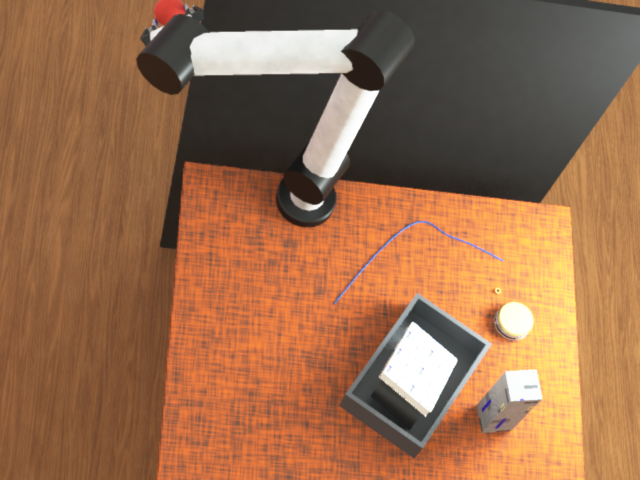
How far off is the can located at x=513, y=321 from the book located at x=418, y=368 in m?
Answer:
Looks like 0.29 meters.
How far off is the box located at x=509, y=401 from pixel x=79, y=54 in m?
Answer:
Looks like 1.93 meters.
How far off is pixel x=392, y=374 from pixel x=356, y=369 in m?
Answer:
Looks like 0.15 meters.
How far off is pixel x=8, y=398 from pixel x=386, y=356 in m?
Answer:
Looks like 1.15 meters.
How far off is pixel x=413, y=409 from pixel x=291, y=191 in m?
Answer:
Looks like 0.56 meters.
